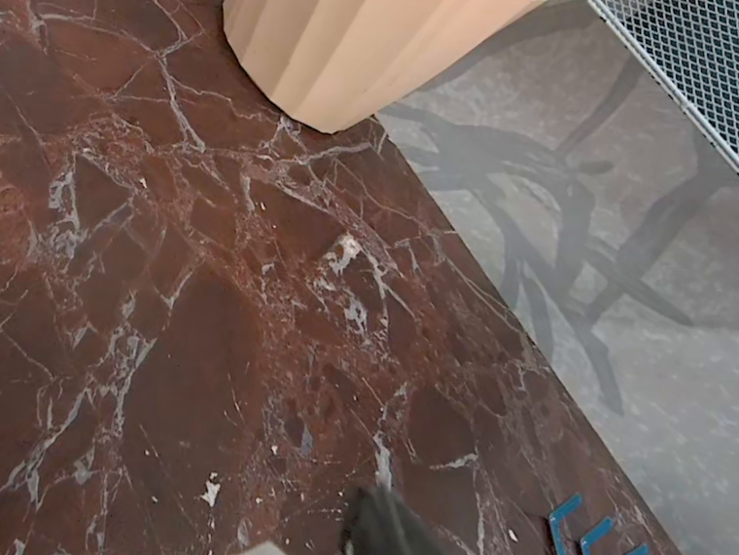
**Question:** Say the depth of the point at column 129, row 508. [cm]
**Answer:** Roughly 28.7 cm

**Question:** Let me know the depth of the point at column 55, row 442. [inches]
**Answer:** Roughly 10.6 in

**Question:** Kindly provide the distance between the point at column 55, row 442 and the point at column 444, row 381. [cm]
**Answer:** Roughly 31.9 cm

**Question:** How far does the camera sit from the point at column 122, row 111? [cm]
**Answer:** Roughly 39.3 cm

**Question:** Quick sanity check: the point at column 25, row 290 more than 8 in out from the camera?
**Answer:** Yes

